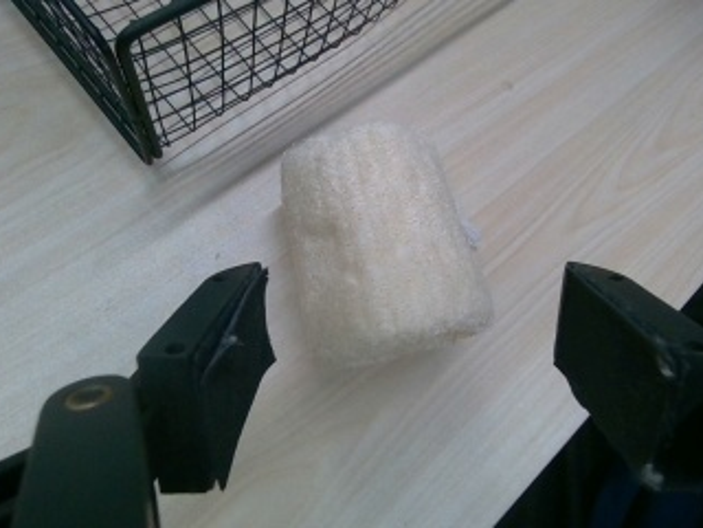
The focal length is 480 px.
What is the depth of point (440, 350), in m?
0.21
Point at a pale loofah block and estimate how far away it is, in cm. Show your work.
Position in the image: (394, 295)
Edge pixels: (353, 128), (407, 353)
Apparent size = √((407 − 353)² + (353 − 128)²) = 231 px
Physical size ≈ 7.5 cm
Distance from the camera = focal length × physical size / apparent size = 480 × 7.5 / 231 = 15.6 cm
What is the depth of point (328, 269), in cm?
15.3
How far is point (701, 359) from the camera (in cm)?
6.7
